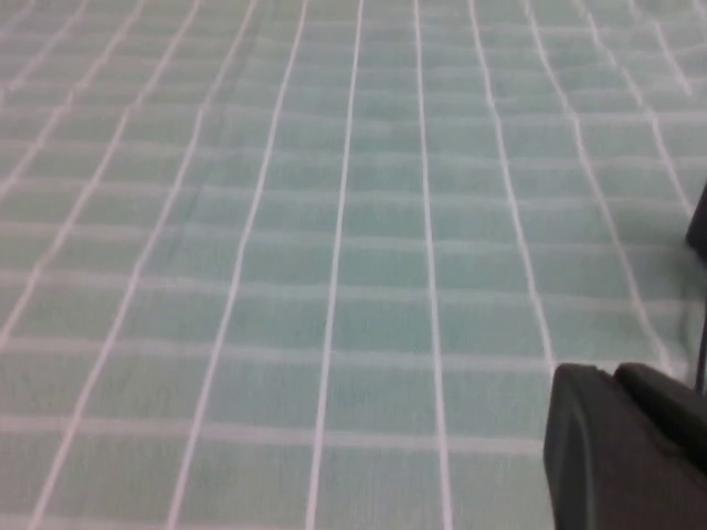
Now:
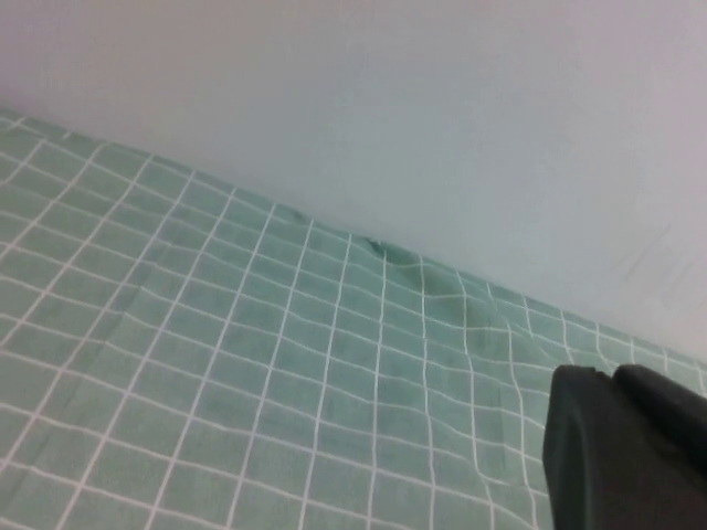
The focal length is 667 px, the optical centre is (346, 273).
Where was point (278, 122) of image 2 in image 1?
out of view
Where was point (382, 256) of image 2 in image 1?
out of view
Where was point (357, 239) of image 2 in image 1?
out of view
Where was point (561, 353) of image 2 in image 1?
out of view
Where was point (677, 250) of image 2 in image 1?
out of view
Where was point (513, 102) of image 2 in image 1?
out of view
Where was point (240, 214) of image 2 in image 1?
out of view
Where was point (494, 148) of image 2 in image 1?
out of view
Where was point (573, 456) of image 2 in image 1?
on the gripper
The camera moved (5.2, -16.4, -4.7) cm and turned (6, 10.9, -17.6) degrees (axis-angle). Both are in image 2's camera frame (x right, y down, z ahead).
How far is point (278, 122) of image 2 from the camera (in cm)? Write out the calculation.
Same point in image 1: out of view, so can't triangulate
Estimated depth ≈ 69.9 cm
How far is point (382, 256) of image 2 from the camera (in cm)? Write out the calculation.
Same point in image 1: out of view, so can't triangulate
Estimated depth ≈ 76.3 cm
